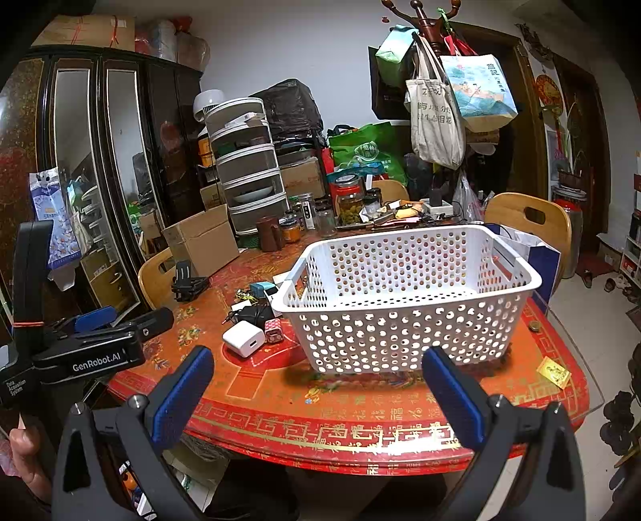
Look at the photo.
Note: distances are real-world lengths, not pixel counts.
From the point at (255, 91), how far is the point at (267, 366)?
about 68.4 in
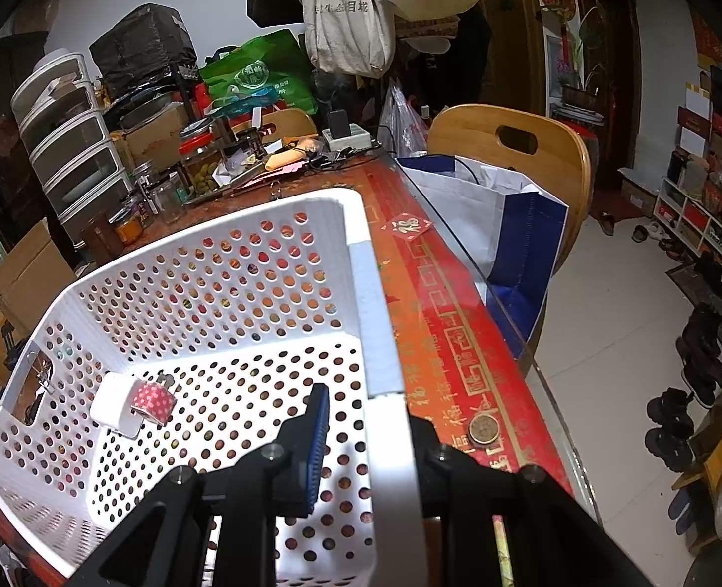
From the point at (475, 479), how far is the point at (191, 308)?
about 9.4 in
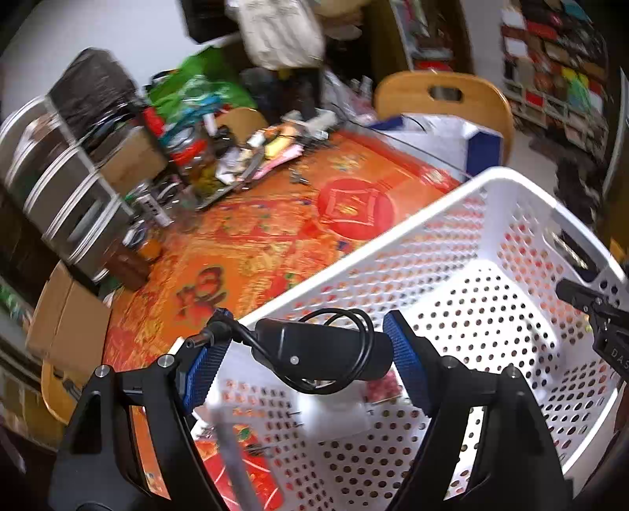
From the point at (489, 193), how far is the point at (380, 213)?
about 8.4 in
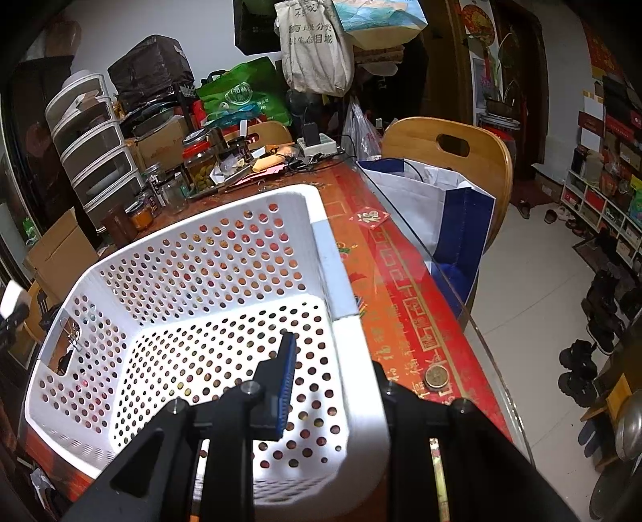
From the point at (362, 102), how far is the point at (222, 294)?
about 33.5 in
